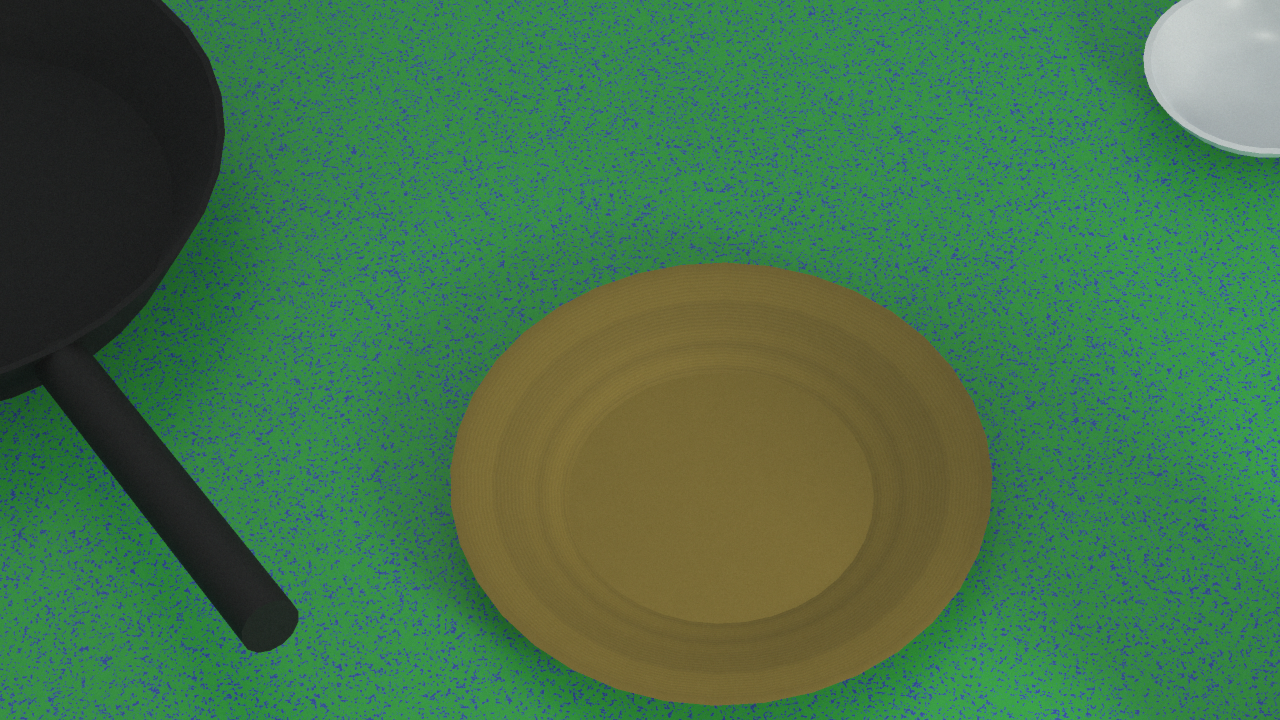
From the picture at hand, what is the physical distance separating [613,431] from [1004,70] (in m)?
0.250

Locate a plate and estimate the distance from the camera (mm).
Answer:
(721, 484), 1097 mm

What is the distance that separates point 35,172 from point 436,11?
18.6 centimetres

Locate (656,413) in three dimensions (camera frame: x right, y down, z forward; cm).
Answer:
(0.6, 2.1, 111.8)

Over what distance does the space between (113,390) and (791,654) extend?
26.8cm

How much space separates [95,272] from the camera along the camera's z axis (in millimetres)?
1169

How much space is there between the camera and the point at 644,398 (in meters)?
1.123

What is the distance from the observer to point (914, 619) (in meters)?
1.042

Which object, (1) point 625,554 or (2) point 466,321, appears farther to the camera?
(2) point 466,321

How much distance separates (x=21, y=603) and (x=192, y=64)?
0.794ft

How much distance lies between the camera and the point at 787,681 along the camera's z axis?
1.029 meters

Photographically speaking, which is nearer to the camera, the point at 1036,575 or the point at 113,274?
the point at 1036,575

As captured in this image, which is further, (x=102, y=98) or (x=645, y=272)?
(x=102, y=98)

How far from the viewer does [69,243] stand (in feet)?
3.867

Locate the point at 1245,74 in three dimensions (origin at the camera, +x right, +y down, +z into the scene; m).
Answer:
(0.253, -0.119, 1.218)

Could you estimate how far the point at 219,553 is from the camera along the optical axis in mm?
1005

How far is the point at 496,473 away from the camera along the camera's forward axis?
3.580 ft

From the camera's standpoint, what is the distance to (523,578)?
3.484ft
